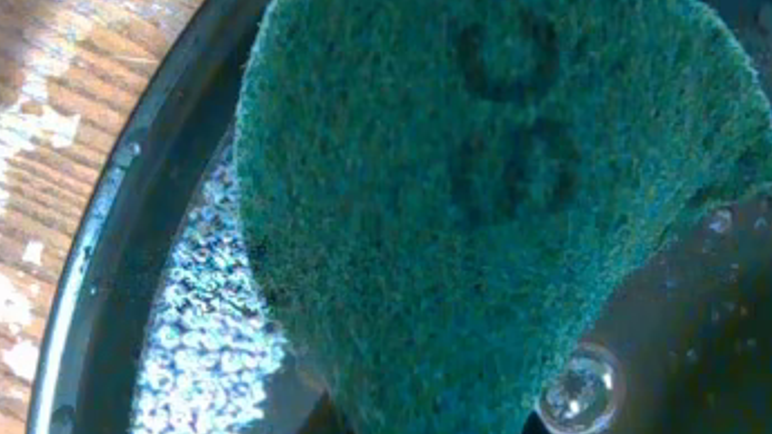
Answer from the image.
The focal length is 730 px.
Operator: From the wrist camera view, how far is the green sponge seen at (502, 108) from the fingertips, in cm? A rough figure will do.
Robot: Approximately 4 centimetres.
